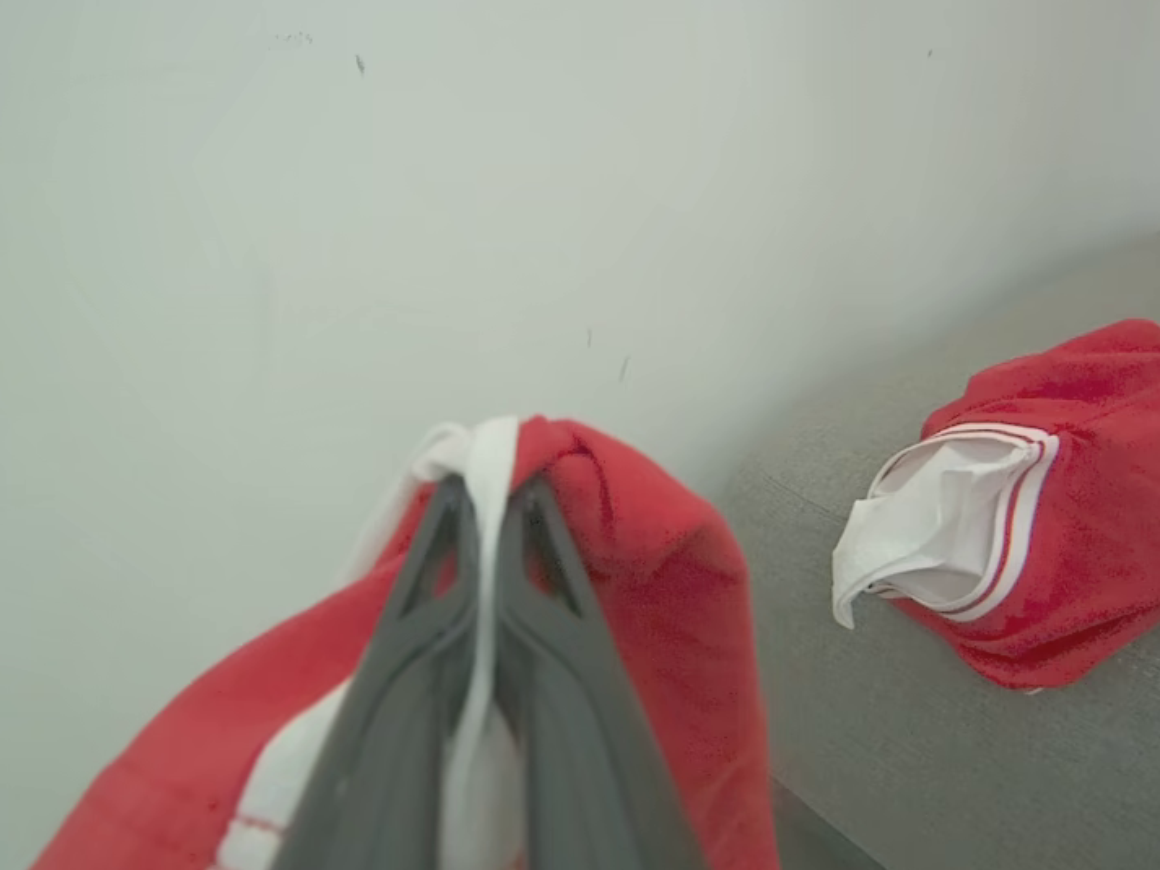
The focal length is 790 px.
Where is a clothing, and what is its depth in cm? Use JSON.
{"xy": [1102, 491], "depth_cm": 36.1}
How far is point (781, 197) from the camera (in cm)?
65.2
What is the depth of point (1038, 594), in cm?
36.8
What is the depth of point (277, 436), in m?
0.49
